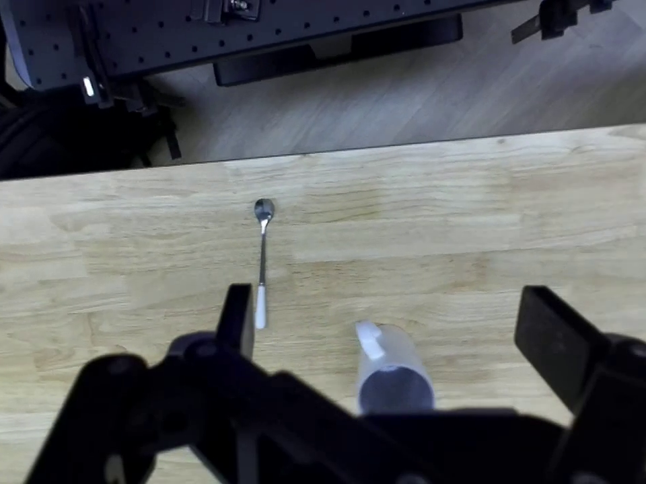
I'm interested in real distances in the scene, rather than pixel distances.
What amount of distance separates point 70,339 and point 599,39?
4.184ft

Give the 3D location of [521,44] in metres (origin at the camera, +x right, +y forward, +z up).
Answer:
(0.467, 1.198, 0.469)

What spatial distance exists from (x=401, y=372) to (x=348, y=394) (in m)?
0.099

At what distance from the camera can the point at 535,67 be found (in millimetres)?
1208

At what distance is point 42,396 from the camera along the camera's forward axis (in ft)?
2.318

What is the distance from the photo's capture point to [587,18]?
3.866ft

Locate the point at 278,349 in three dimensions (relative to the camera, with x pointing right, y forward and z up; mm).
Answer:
(-61, 669, -148)

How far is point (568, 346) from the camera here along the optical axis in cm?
13.5

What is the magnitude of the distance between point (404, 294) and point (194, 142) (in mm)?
857

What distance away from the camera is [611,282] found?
624 mm

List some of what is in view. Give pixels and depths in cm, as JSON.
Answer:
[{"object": "spoon", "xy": [262, 262], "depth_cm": 63.8}]

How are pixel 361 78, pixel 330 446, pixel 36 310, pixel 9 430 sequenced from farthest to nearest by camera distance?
pixel 361 78, pixel 9 430, pixel 36 310, pixel 330 446

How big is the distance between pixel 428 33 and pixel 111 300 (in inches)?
36.37

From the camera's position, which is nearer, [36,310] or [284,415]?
[284,415]

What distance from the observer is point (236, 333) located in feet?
0.410

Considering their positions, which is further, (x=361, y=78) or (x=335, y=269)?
(x=361, y=78)

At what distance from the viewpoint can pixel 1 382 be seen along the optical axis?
705 millimetres

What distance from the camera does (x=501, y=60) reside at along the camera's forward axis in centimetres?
120.9
